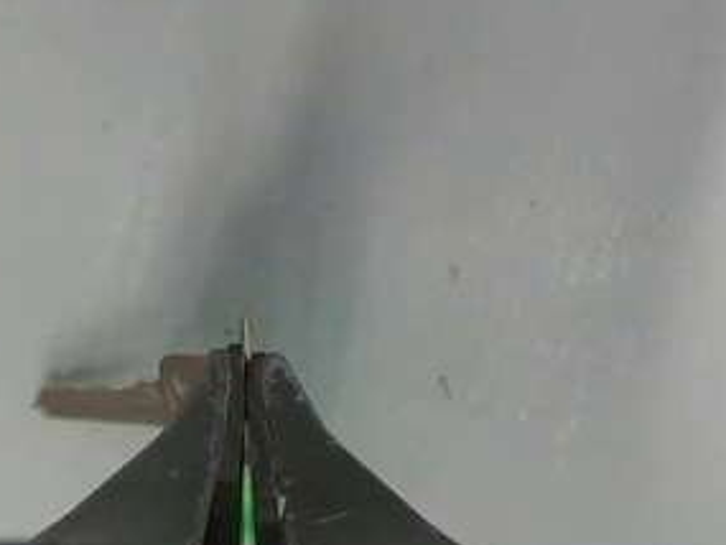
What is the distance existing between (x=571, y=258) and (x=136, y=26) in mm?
88

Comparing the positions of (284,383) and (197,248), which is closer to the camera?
(284,383)

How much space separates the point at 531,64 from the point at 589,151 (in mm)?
18

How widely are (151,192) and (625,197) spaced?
84mm

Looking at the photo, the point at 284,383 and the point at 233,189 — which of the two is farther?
the point at 233,189

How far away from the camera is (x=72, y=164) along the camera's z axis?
0.586 ft

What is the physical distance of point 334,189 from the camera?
180 mm

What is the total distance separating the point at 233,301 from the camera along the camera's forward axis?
183mm

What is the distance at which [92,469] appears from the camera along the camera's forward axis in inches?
7.43

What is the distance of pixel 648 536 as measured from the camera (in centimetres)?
19.0

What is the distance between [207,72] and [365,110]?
0.095ft

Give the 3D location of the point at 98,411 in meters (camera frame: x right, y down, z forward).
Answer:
(-0.050, 0.026, 0.184)

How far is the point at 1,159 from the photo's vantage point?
0.586 feet

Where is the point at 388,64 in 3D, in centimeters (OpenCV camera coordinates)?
(0.4, -3.7, 17.6)

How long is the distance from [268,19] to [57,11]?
0.038 m

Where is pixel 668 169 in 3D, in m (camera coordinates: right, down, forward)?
(0.053, -0.018, 0.179)

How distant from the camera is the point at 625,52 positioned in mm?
176

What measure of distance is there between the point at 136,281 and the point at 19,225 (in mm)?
24

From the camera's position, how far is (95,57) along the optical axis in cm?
17.6

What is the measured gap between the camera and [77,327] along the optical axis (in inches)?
7.24
